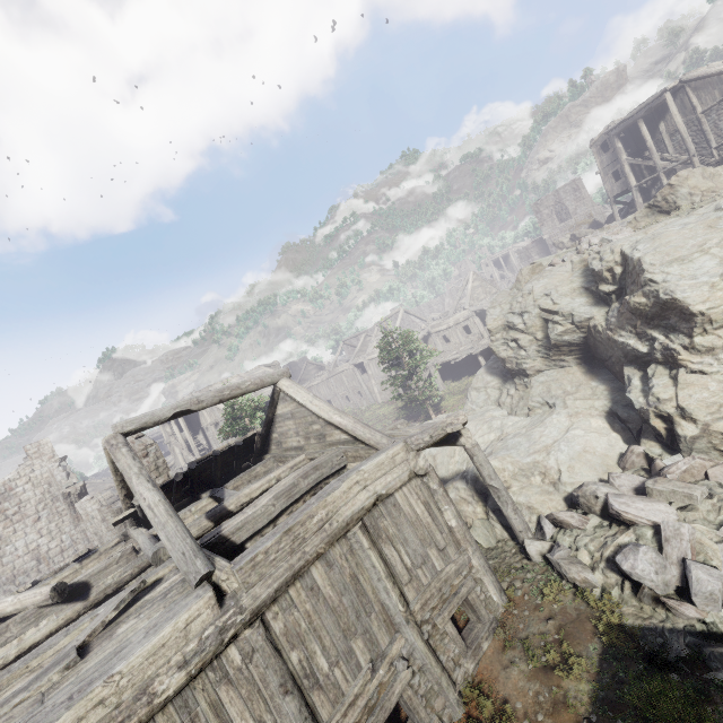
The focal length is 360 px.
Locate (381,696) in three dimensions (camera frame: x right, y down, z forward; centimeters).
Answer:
(36, 605, 653)

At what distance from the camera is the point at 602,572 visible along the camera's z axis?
803cm

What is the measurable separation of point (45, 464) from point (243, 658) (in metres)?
24.8

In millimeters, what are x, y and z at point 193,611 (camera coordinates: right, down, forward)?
(-2458, 3666, 5297)

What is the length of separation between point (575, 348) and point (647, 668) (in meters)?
10.2

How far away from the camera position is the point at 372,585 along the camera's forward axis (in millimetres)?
7031

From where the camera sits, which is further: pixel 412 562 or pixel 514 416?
pixel 514 416

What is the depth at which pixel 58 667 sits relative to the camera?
5.25m

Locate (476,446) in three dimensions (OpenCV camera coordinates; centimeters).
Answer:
(314, 233, 989)

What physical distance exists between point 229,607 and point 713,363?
38.3 feet

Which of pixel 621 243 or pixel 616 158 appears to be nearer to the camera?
pixel 621 243

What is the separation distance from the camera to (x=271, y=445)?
13719 millimetres

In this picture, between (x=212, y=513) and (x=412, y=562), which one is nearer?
(x=412, y=562)

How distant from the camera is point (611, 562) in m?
8.01

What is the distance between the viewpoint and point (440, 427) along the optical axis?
30.3ft

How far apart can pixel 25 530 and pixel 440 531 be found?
26.4 m

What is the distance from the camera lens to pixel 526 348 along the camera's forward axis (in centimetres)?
1551

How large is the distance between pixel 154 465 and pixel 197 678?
1084 cm

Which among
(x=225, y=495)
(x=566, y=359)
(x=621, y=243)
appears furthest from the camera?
(x=566, y=359)

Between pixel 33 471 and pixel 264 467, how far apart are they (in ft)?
64.5

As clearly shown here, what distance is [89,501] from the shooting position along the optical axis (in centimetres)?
1964

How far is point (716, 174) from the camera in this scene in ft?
46.4

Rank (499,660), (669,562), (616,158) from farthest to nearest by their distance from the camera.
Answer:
1. (616,158)
2. (499,660)
3. (669,562)
